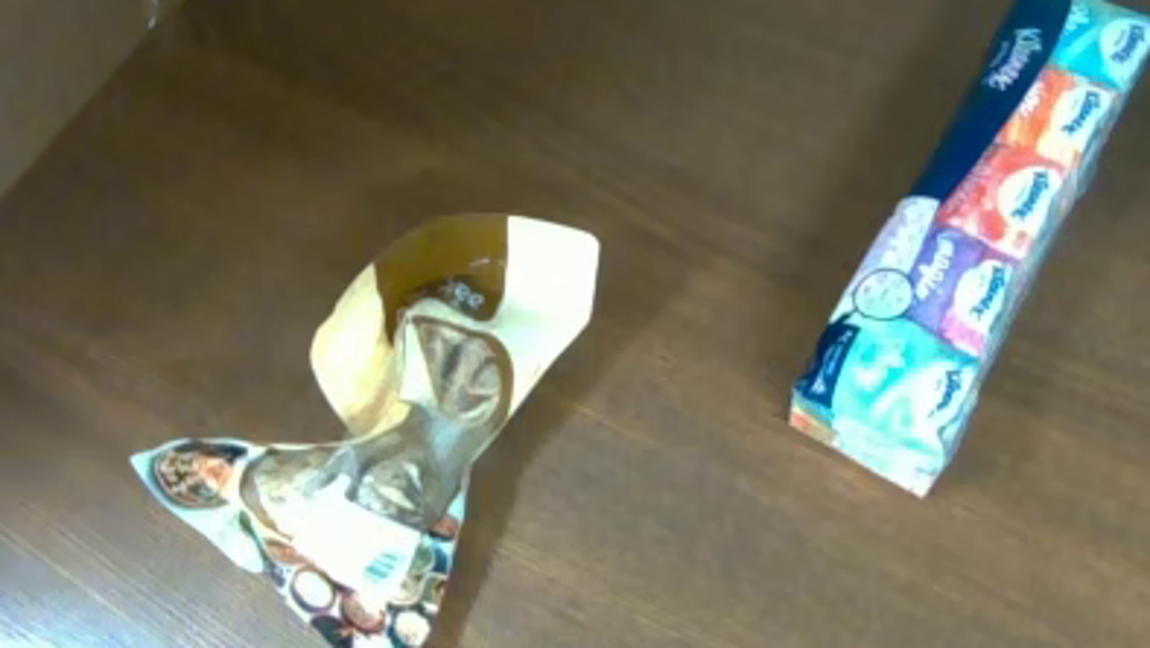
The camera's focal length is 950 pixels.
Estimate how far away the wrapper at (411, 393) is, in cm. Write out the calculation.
Real size ≈ 19.9 cm
Edge pixels: (260, 572), (555, 225)
Size in the image = sqrt((555 - 260)^2 + (572 - 225)^2) = 455 px
Distance from the camera = focal length * real size / size in the image = 950 * 19.9 / 455 = 41.5 cm
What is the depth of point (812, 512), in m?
0.442
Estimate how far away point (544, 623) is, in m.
0.429
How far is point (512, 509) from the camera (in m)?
0.449
